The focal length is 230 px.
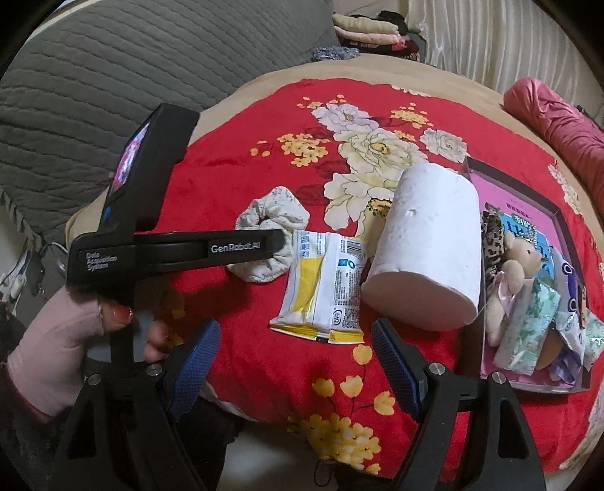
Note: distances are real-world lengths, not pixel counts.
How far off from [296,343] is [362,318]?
56mm

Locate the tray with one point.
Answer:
(557,214)

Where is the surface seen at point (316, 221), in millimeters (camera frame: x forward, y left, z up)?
(244, -20, 40)

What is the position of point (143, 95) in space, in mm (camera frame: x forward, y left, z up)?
(400, 413, 433)

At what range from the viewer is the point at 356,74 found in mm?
645

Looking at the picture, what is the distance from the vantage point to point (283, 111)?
1.432ft

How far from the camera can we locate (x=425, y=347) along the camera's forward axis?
159 millimetres

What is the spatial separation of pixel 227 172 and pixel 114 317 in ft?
0.91

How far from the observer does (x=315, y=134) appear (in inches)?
14.44

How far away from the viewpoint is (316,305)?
0.18m

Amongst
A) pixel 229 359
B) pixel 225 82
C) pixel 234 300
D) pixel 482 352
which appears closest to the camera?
pixel 482 352

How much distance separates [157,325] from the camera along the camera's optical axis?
0.427ft

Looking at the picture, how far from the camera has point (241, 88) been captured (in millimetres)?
662

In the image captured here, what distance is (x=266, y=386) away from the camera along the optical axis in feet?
0.53

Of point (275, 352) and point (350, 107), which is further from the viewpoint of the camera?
point (350, 107)

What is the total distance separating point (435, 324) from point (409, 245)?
0.07 meters

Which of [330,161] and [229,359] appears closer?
[229,359]

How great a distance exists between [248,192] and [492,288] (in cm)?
28.5
